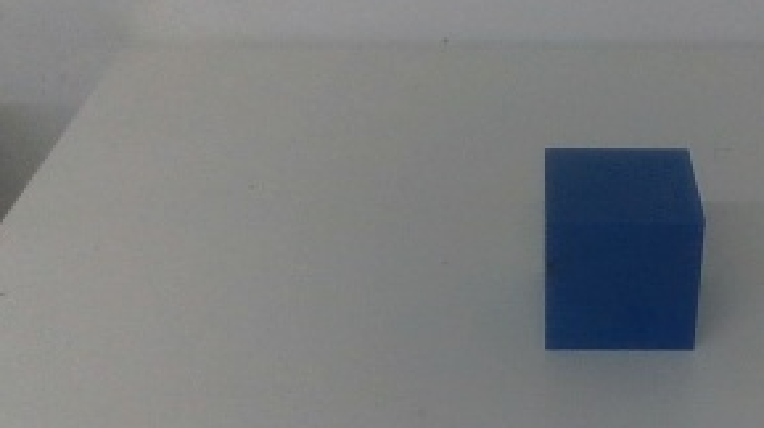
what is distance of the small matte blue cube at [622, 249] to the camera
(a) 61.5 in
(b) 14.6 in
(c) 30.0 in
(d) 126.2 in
(b)
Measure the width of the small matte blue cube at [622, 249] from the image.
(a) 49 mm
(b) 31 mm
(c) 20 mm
(a)
